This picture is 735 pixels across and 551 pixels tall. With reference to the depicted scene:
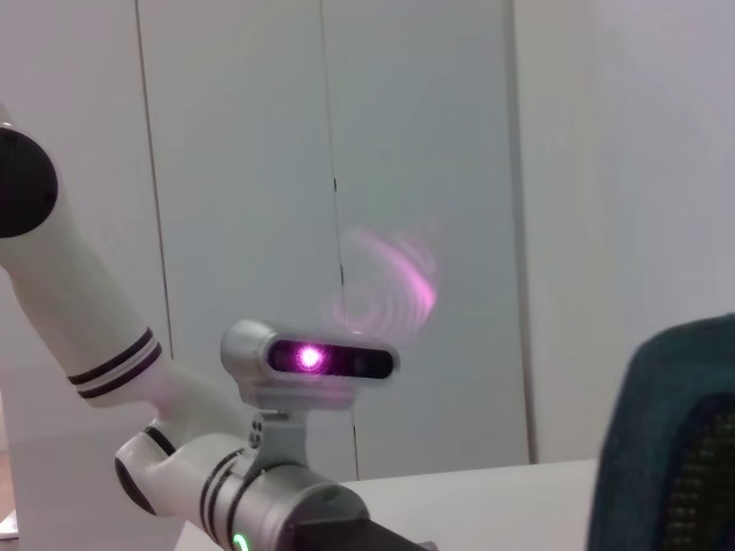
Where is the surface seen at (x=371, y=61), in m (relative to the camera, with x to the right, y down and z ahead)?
(-0.008, -0.454, 1.459)

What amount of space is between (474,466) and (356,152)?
73.6 centimetres

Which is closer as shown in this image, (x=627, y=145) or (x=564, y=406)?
(x=627, y=145)

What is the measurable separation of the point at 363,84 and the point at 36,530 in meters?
1.20

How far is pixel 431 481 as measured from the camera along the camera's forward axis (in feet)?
2.44

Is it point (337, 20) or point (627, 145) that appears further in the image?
point (337, 20)

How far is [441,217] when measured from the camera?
58.28 inches

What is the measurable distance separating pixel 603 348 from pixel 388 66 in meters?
0.74

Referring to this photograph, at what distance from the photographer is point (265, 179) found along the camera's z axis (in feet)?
4.85

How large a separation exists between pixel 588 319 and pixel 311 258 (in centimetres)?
59.9

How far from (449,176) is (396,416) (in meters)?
0.53

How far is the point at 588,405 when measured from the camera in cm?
119.4

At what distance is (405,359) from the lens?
4.933 ft

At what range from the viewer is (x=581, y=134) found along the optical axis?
114.7 cm

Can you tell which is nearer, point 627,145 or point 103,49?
point 627,145

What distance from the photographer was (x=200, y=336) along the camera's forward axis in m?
1.50

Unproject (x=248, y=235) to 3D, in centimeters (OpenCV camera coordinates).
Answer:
(-27.1, -9.1, 148.6)

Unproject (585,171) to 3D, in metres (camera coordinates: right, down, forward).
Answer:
(0.345, -0.175, 1.147)

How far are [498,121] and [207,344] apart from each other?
78.2 cm

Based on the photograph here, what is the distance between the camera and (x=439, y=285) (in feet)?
4.89

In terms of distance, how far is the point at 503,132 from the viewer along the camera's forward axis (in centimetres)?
146.4
